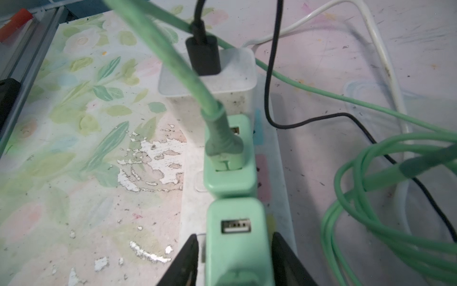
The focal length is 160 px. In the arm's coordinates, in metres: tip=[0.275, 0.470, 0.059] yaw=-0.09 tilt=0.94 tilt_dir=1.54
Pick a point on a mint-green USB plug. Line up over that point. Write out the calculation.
Mint-green USB plug: pixel (237, 244)
Where the gripper would land: (230, 241)
Error right in the picture ~ 0.006 m
Error up in the picture ~ 0.000 m
Picture right, in the arm's axes = (cos(yaw), sin(yaw)) = (cos(-0.09), sin(-0.09)) = (0.996, -0.090)
Picture up, in the arm's axes = (-sin(yaw), cos(yaw)) = (0.090, 0.996)
Move = error right * picture right + error up * picture up = 0.006 * (0.996, -0.090) + 0.000 * (0.090, 0.996) = (0.006, -0.001) m
New position = tip + move = (0.275, 0.470) + (0.006, -0.001) = (0.281, 0.469) m
Length of the move = sqrt(0.006**2 + (-0.001)**2) = 0.006 m
Already lined up (within 0.02 m)? 0.006 < 0.02, so yes
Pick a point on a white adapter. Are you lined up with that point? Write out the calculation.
White adapter: pixel (210, 79)
Where the gripper would land: (230, 241)
Error right in the picture ~ -0.005 m
Error up in the picture ~ 0.072 m
Picture right, in the arm's axes = (cos(yaw), sin(yaw)) = (cos(-0.09), sin(-0.09)) = (0.996, -0.090)
Picture up, in the arm's axes = (-sin(yaw), cos(yaw)) = (0.090, 0.996)
Move = error right * picture right + error up * picture up = -0.005 * (0.996, -0.090) + 0.072 * (0.090, 0.996) = (0.001, 0.072) m
New position = tip + move = (0.275, 0.470) + (0.001, 0.072) = (0.276, 0.542) m
Length of the move = sqrt(0.001**2 + 0.072**2) = 0.072 m
Lined up (within 0.02 m)? 0.072 >= 0.02, so no
